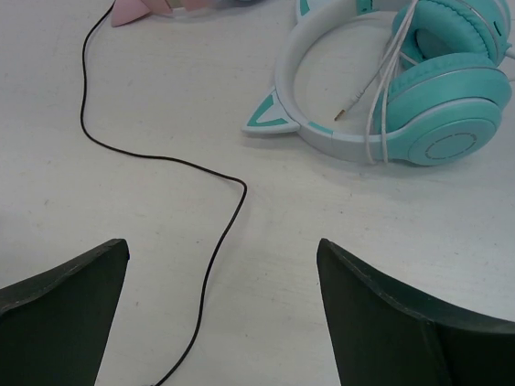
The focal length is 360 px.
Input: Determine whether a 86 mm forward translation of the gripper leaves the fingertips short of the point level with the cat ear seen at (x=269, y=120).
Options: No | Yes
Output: Yes
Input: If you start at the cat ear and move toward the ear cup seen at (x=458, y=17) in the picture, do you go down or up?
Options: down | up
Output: up
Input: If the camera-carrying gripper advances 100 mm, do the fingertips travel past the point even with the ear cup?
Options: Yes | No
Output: No
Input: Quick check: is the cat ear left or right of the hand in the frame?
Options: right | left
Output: right
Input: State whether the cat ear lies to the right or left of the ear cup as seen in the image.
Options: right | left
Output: left
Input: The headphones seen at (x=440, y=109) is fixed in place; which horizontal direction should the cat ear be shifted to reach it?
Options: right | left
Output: right
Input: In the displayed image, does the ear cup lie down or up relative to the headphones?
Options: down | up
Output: up
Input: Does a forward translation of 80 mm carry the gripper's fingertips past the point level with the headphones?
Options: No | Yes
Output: No
